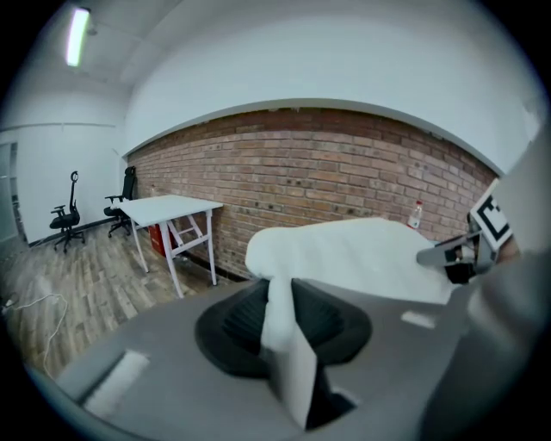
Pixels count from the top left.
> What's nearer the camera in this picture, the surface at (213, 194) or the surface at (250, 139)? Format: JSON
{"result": "surface at (250, 139)"}
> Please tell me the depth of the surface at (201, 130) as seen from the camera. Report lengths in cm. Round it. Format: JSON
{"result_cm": 93}
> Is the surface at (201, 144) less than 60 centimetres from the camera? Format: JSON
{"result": false}
